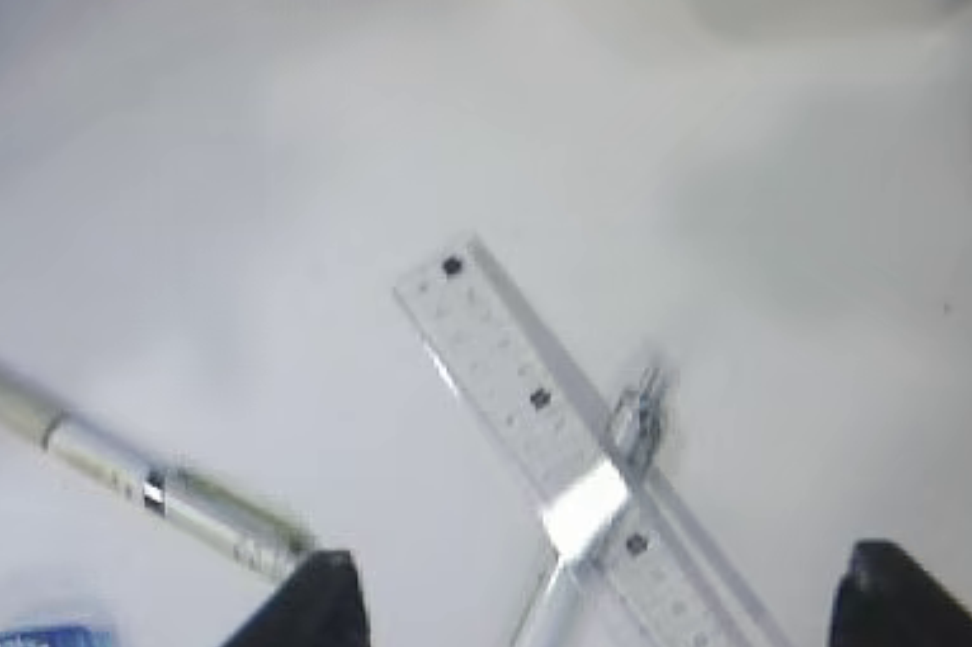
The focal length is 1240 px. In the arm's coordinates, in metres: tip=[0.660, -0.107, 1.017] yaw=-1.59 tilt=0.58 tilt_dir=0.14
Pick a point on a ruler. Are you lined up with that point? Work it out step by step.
Ruler: at (600, 508)
Going straight down, the gripper lands at: (661, 531)
Gap right in the image ≈ -0.016 m
Gap up in the image ≈ 0.006 m
Image right, in the arm's axes = (cos(yaw), sin(yaw)) = (cos(-1.59), sin(-1.59)) = (-0.019, -1.000)
Image up, in the arm's axes = (-sin(yaw), cos(yaw)) = (1.000, -0.019)
Move = gap right × image right + gap up × image up = -0.016 × (-0.019, -1.000) + 0.006 × (1.000, -0.019) = (0.006, 0.016) m
Target = tip + move = (0.660, -0.107) + (0.006, 0.016) = (0.666, -0.091) m
Length of the move = √(0.006² + 0.016²) = 0.017 m
Lined up (within 0.02 m)? 0.017 < 0.02, so yes
